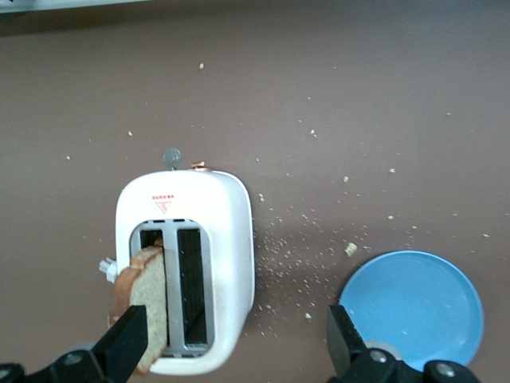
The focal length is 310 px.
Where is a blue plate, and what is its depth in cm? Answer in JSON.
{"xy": [408, 301], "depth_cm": 45.3}
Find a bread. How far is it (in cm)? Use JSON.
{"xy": [140, 283], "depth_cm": 28.2}
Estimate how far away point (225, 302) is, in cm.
32.3
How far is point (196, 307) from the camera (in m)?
0.344
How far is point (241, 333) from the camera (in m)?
0.489
